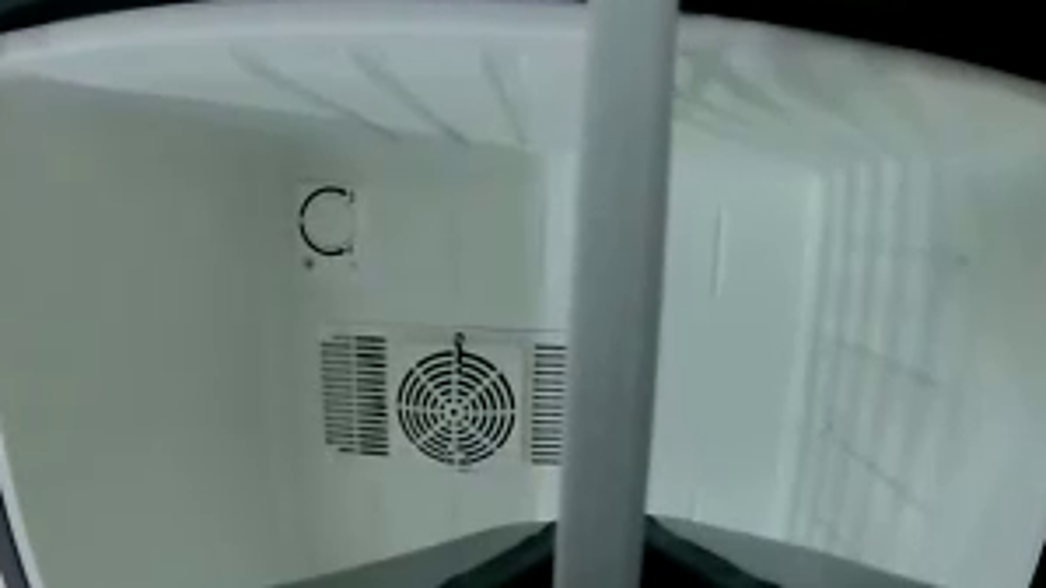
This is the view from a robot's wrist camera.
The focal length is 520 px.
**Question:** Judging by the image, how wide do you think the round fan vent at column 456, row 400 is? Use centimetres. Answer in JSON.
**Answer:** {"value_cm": 6.7}

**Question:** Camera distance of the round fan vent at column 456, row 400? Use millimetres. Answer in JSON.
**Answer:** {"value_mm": 278}

